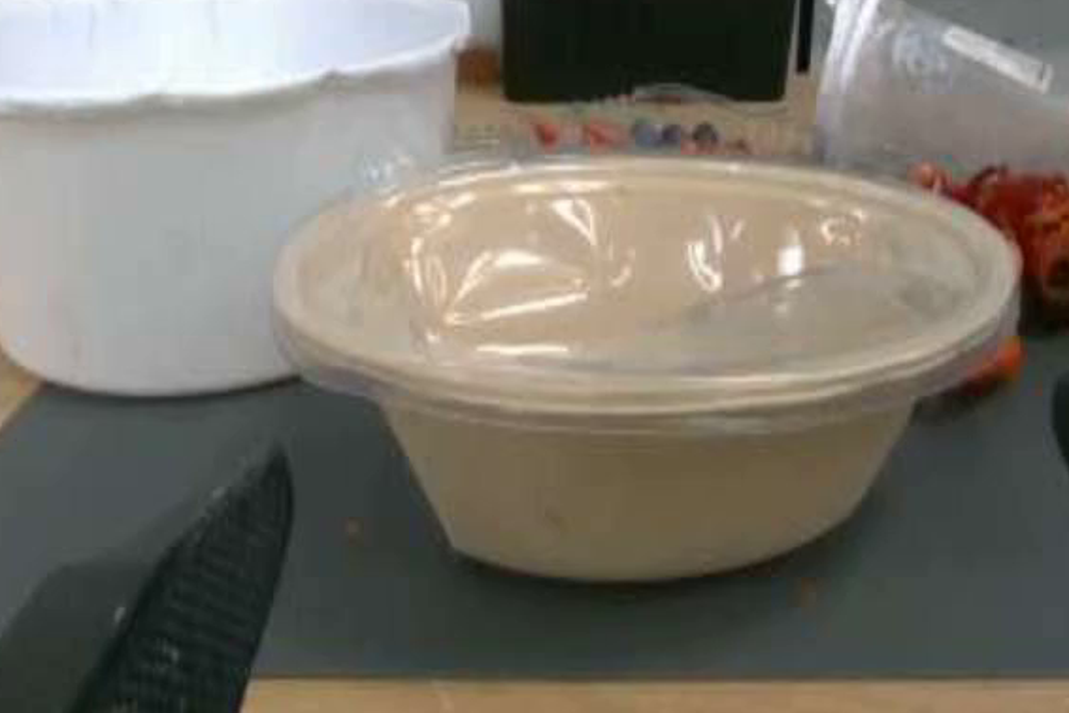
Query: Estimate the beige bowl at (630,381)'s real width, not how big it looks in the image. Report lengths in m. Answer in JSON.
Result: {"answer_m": 0.161}
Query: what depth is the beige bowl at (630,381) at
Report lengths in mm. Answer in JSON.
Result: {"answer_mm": 195}
